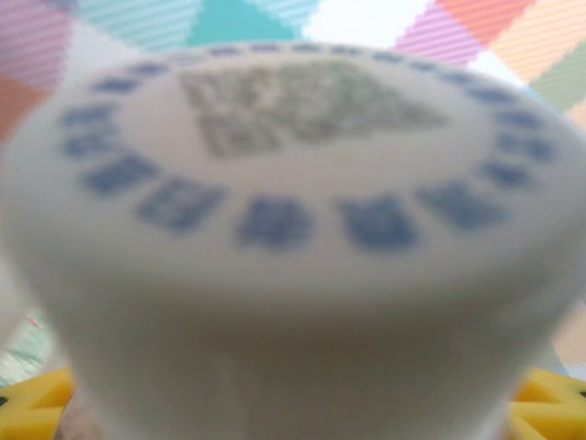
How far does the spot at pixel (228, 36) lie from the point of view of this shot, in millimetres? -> ~329 millimetres.
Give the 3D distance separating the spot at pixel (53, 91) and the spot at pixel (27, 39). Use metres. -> ~0.050 metres.
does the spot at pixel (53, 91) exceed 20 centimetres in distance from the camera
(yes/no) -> Yes.
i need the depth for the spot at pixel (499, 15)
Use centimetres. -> ~34.3 centimetres.
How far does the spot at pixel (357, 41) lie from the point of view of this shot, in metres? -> ~0.347 metres.
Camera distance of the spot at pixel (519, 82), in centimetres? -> ~40.9 centimetres.
